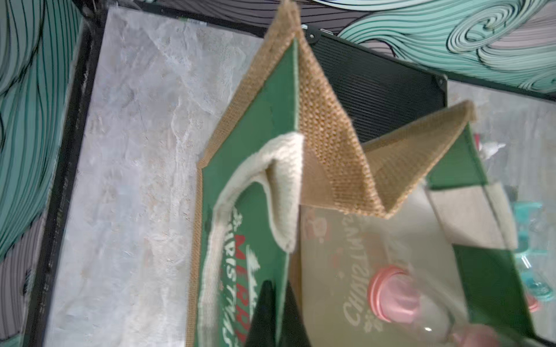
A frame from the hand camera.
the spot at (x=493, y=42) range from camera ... 0.410 m
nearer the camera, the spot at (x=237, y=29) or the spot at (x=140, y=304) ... the spot at (x=140, y=304)
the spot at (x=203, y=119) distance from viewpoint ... 0.317 m
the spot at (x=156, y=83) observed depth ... 0.309 m
